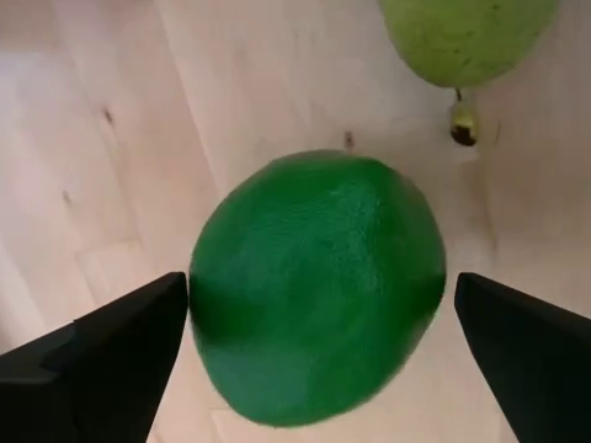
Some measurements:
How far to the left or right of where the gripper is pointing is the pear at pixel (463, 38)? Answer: right by 2.3 cm
